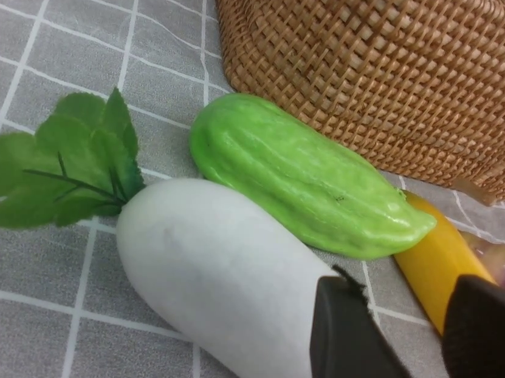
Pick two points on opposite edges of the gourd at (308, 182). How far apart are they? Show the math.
True size ≈ 13.0 cm
Edge pixels: (200, 112), (407, 248)
Size in pixels = √((407 − 200)² + (248 − 112)²) = 248 px
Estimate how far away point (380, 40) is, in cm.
28.7
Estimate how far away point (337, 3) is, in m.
0.291
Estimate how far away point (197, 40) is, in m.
0.371
